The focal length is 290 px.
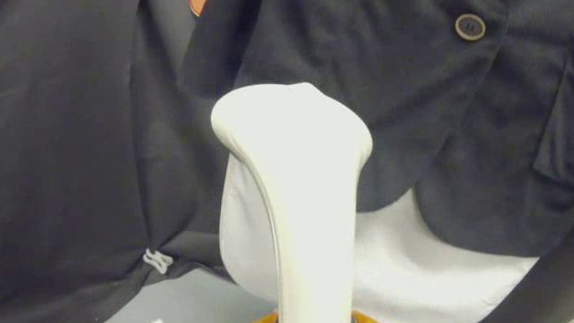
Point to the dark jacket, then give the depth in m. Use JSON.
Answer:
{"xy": [402, 48], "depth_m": 0.202}

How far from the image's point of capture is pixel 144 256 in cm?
118.3

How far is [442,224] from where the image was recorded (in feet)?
0.777

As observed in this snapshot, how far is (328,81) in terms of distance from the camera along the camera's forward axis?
9.08 inches

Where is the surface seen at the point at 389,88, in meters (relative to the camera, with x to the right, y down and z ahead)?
(0.077, -0.068, 0.214)

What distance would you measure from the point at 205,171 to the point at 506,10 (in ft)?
3.506

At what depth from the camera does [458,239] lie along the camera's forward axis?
23.2 cm

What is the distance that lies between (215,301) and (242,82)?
1085mm

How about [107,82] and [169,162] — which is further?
[169,162]

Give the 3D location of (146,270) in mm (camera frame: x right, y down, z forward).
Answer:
(-666, 543, 1154)

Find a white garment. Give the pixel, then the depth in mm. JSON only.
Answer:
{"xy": [430, 276], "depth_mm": 248}

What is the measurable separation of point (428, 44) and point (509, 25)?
3.32 inches

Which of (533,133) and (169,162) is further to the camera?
(169,162)

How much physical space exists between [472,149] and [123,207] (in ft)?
3.649

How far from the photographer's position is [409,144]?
219 mm

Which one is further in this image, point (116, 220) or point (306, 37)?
point (116, 220)

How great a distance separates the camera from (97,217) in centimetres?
89.1

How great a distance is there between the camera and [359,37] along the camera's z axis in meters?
0.211

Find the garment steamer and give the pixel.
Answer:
(302,231)

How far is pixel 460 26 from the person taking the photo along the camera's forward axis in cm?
17.9
